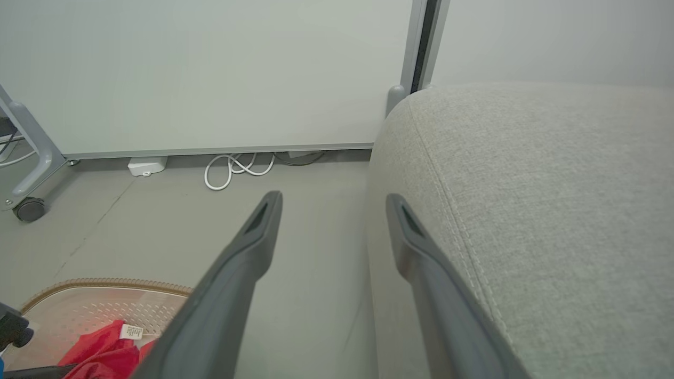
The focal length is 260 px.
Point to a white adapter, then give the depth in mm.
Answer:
(146, 165), 735 mm

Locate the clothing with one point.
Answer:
[98, 348]

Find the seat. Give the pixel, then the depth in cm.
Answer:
[556,184], 18.2 cm

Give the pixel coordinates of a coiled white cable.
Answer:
(230, 170)

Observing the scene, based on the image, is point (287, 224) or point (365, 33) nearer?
point (365, 33)

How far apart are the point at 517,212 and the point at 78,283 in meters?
0.512

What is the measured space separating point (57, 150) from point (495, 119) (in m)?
1.030

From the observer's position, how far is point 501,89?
31.6cm

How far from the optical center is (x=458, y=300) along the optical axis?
0.200ft

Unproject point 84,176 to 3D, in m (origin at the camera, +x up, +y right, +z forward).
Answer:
(0.038, -0.753, 0.742)

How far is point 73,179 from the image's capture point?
73.1cm

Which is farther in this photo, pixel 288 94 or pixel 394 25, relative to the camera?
pixel 288 94

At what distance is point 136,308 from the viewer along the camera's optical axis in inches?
14.67

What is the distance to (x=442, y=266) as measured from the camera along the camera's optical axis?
0.227 feet

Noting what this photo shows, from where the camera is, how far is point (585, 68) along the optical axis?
1.902 feet

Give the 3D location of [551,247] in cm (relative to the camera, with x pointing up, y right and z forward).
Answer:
(-3.4, 12.6, 15.0)

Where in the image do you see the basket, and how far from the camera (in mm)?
(104, 285), 340 mm

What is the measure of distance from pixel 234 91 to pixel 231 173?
0.237 m

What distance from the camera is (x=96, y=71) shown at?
0.552 m

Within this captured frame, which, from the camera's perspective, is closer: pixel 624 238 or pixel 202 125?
pixel 624 238

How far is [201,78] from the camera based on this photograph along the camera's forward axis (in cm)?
57.7

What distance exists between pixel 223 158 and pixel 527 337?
0.827 metres
